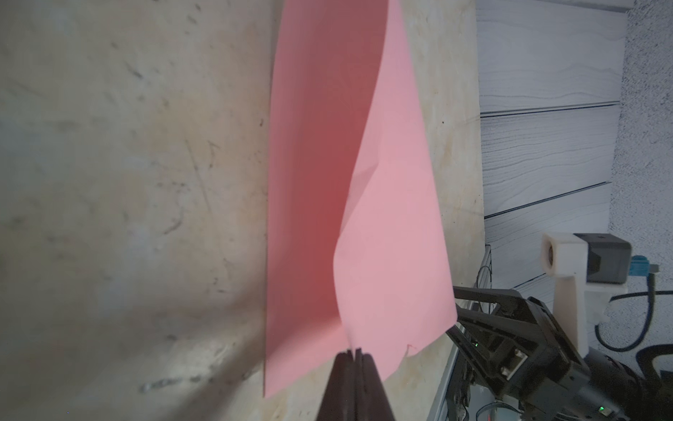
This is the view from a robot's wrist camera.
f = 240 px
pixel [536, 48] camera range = 447 mm
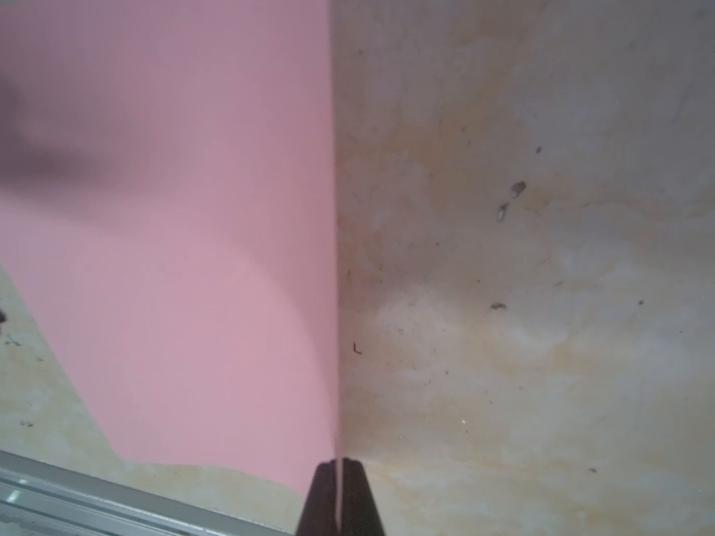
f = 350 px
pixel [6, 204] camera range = 118 mm
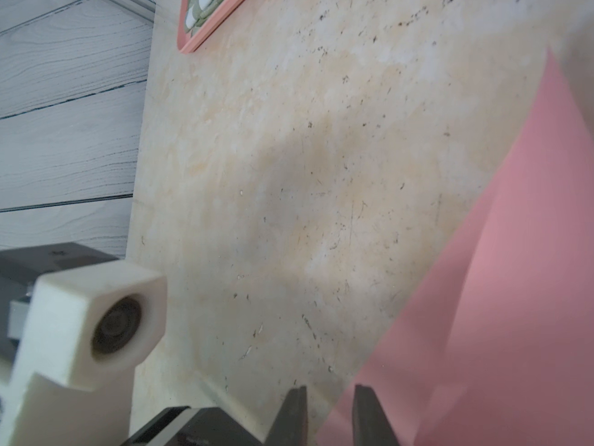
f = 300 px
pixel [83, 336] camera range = 90 mm
